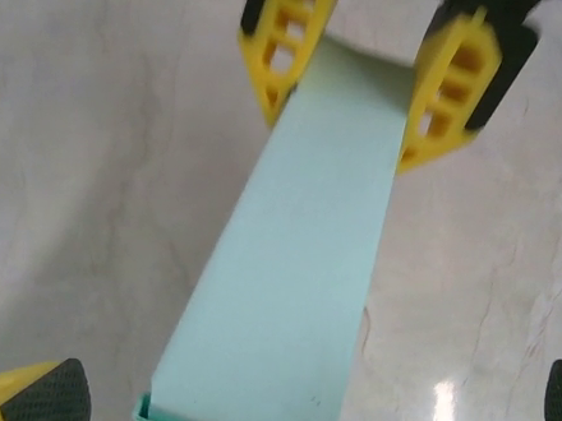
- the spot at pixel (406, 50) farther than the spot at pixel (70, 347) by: 186 mm
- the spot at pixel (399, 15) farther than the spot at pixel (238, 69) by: 91 mm
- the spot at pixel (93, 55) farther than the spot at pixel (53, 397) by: 220 mm
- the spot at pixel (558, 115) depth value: 391 mm
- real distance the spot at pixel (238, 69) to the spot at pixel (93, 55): 87 mm
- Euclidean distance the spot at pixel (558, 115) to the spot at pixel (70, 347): 385 mm
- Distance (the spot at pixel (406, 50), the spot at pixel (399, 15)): 49 mm
